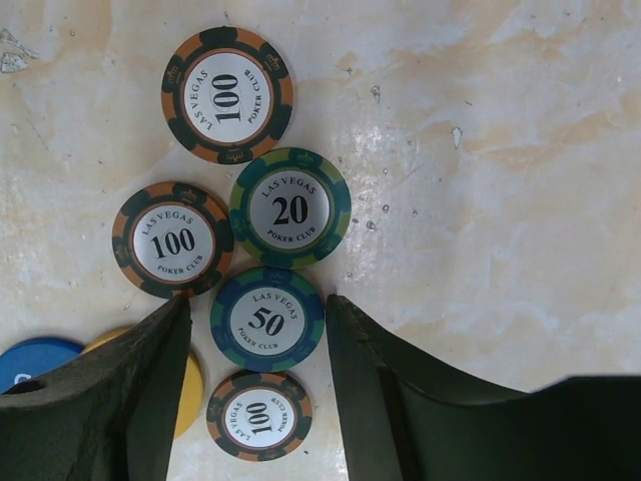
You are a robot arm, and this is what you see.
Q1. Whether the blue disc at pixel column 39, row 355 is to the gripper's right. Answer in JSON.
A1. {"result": false}

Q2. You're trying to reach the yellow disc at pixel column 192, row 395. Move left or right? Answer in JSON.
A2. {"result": "left"}

